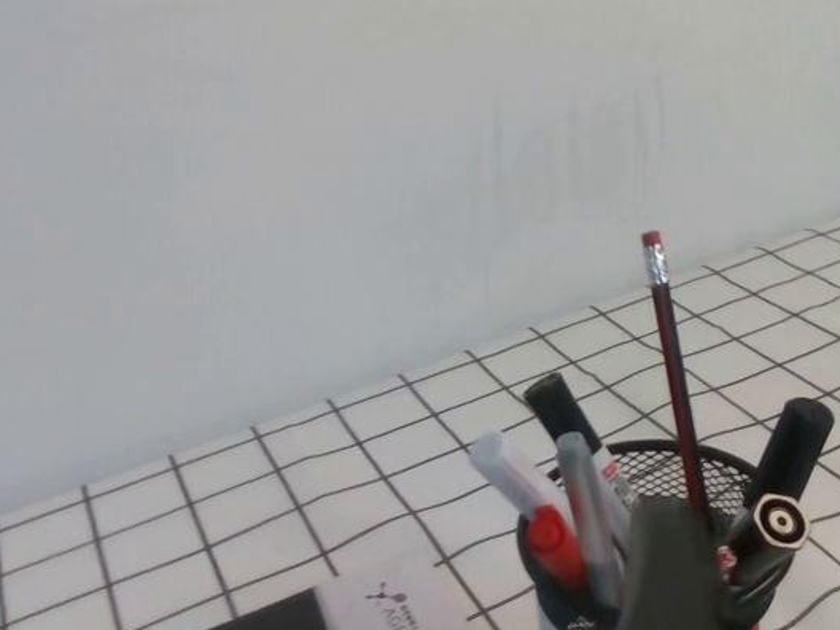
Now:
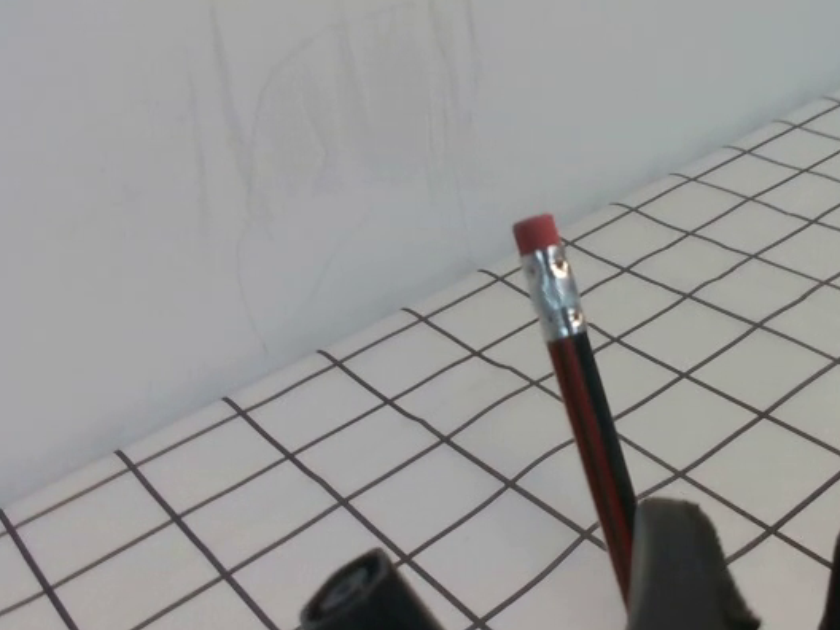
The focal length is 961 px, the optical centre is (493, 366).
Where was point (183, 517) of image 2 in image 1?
[438, 415]
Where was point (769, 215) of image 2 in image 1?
out of view
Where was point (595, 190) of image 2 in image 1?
[742, 236]
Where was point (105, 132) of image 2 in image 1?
[422, 176]
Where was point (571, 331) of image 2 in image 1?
[662, 282]
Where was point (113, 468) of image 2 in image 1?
[397, 383]
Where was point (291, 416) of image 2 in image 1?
[508, 365]
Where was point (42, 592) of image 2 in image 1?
[355, 444]
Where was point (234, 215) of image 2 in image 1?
[488, 232]
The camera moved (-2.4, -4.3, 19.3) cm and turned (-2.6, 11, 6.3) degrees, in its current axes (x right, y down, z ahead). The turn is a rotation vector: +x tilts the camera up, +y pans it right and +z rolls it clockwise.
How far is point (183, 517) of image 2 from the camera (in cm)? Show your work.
In image 1: (438, 415)
Lens distortion: small
Corrected for the turn = (438, 415) rotated by (2.6, -11, -6.3) degrees = (253, 388)
Shift in y = 388 − 517 = -129 px
Pixels from centre = 388 − 366 = 22 px
Depth = (focal length × move down − pixels from centre × move ahead) / shift = (961 × (-4.3) − 22 × 19.3) / (-129) = (-4132.3 − 424.6) / (-129) = -4556.9 / (-129) = 35.3 cm
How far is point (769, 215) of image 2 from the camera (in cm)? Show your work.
In image 1: out of view, so can't triangulate
Depth by eye ≈ 49.2 cm
